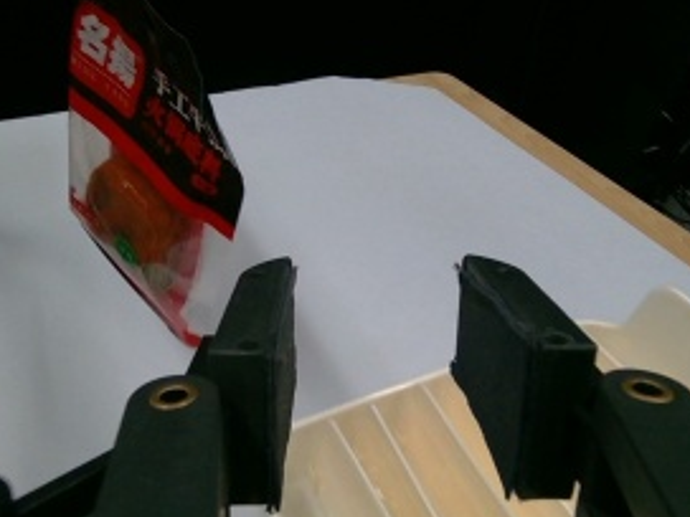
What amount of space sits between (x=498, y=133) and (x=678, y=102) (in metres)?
1.401

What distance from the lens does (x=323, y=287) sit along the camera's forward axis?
1.316 ft

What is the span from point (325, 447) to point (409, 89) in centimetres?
51.6

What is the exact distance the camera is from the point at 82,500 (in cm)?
6.2

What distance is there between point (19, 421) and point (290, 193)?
274 millimetres

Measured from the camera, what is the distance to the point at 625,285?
0.432 metres

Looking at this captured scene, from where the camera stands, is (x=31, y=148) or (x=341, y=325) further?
(x=31, y=148)

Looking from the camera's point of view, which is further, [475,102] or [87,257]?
[475,102]

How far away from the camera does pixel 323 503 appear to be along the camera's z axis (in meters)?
0.272

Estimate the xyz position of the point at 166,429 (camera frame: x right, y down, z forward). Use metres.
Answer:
(-0.020, 0.019, 0.060)

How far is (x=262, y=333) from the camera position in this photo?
74mm

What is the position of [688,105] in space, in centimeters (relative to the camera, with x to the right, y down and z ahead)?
(105.4, -47.2, 171.2)

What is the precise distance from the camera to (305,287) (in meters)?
0.399

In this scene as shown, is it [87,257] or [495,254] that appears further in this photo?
[495,254]

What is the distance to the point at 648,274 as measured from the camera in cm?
44.3

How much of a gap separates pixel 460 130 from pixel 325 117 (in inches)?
5.82

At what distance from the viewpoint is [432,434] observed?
0.263m

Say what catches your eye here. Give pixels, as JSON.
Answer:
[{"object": "packet", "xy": [148, 160]}]
